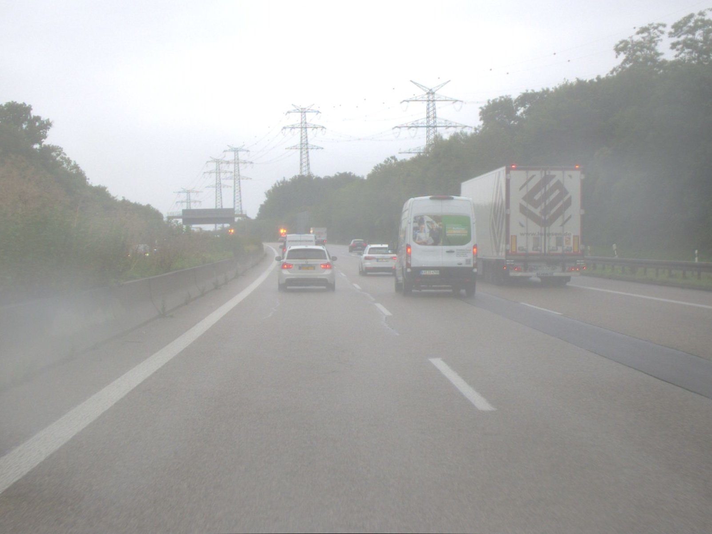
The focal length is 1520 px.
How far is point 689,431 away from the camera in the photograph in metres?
12.2

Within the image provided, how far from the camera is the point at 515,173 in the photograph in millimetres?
49079

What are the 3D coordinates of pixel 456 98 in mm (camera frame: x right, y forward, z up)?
(3234, 48998, 5370)

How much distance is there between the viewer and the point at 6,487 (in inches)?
377

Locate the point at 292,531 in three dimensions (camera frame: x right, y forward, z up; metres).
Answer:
(-0.33, 8.03, -1.39)

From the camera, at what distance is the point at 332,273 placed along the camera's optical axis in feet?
147

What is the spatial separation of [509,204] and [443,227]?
9.27 metres

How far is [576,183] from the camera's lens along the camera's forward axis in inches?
1928

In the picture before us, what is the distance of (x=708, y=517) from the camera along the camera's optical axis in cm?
858

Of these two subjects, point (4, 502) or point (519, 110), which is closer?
point (4, 502)

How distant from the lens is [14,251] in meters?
17.4

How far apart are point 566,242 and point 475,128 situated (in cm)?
468

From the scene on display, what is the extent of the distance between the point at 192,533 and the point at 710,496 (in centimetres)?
332

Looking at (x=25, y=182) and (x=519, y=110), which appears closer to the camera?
(x=25, y=182)

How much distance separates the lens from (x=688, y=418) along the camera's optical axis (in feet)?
43.9

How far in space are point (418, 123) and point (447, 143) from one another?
1151mm

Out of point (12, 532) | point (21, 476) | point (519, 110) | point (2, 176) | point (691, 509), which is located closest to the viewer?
point (12, 532)

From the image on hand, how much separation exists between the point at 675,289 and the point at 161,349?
1174 inches

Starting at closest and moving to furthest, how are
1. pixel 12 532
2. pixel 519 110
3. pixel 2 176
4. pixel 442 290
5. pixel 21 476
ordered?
pixel 12 532 → pixel 21 476 → pixel 2 176 → pixel 442 290 → pixel 519 110

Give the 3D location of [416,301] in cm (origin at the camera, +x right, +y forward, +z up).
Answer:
(195, 4926, -111)

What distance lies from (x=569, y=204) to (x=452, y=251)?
32.3 feet

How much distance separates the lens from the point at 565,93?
48.8m
